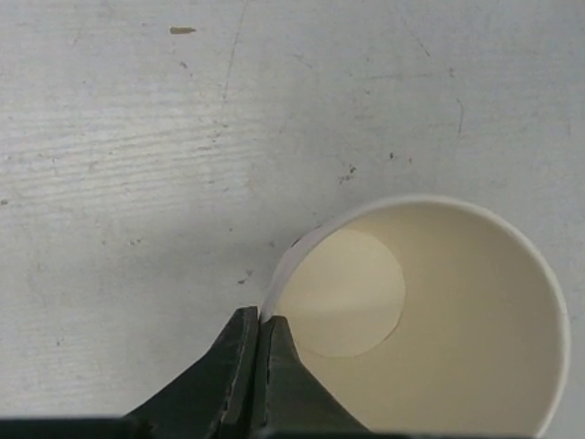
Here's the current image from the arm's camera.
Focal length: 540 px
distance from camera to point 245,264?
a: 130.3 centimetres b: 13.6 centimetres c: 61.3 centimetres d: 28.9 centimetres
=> d
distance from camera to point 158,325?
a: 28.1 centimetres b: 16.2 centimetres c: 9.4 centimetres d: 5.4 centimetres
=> a
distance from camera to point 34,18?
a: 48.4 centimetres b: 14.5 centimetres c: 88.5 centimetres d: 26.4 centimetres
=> d
